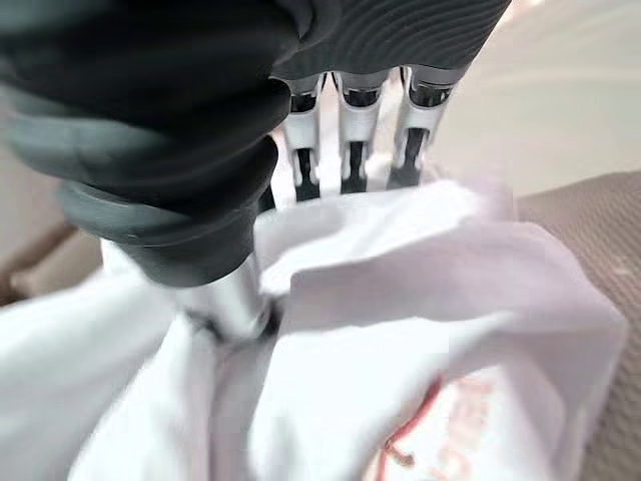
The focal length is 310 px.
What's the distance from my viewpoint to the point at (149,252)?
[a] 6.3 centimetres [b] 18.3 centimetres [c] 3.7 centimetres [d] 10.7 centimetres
[a] 6.3 centimetres

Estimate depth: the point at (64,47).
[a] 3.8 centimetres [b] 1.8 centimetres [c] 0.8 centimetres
[a] 3.8 centimetres

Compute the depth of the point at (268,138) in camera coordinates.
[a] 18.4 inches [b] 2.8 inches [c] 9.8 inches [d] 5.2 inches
[b] 2.8 inches

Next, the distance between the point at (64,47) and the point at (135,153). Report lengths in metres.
0.014 metres.

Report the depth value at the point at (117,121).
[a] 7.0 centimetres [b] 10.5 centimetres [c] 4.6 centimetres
[c] 4.6 centimetres

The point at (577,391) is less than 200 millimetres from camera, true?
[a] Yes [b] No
[a] Yes

